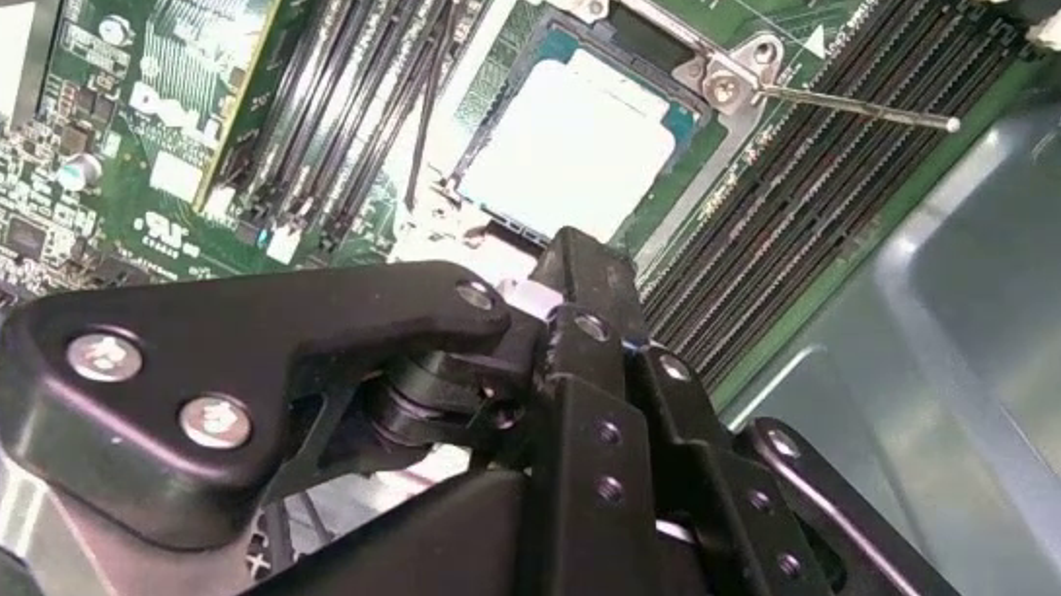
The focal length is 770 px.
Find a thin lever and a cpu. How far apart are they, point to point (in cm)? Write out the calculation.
Thin lever: at (863, 108), depth ≈ 19.8 cm
Cpu: at (571, 145), depth ≈ 20.7 cm
Difference across the image ≈ 7.6 cm
Depth difference = 20.7 - 19.8 = 0.9 cm
Total distance = √(difference across the image² + depth difference²) = √(7.6² + 0.9²) = 7.7 cm
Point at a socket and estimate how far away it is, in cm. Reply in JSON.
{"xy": [493, 47], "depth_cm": 20.1}
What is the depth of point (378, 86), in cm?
20.8
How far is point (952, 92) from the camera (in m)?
0.200
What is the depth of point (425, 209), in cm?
22.4
